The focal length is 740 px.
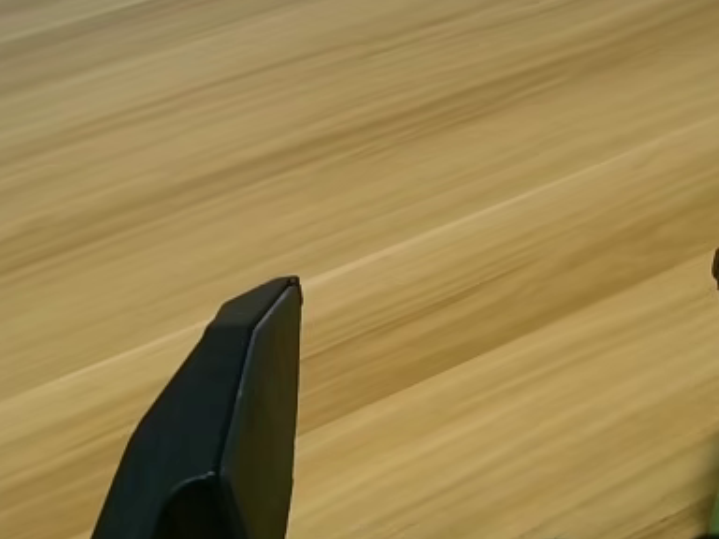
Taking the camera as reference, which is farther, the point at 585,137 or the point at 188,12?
the point at 188,12

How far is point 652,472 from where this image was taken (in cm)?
24.6

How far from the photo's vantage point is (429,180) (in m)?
0.387

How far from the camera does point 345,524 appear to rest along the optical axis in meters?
0.250

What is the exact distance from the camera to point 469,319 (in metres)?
0.311

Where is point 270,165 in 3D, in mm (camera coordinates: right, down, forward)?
(-49, -58, 416)

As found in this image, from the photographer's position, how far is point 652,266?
1.041ft

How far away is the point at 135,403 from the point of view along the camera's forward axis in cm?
30.5

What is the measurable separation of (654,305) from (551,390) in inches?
2.49

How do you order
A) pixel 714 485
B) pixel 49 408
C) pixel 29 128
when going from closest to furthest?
pixel 714 485 → pixel 49 408 → pixel 29 128

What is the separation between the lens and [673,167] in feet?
1.187

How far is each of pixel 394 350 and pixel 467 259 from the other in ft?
0.206

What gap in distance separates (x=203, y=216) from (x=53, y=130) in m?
0.162

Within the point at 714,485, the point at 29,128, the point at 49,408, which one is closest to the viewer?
the point at 714,485

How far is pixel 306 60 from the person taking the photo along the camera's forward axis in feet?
1.639

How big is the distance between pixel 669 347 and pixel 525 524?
98 mm

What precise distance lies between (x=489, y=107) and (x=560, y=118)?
0.140 feet

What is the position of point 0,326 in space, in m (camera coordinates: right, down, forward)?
(-0.166, 0.026, 0.357)

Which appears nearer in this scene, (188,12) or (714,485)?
(714,485)

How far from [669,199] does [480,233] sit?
3.70 inches

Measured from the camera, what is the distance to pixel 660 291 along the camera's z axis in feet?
1.006

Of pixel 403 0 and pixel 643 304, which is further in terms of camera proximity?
pixel 403 0

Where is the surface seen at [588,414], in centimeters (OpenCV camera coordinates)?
(8.5, 5.4, 26.7)
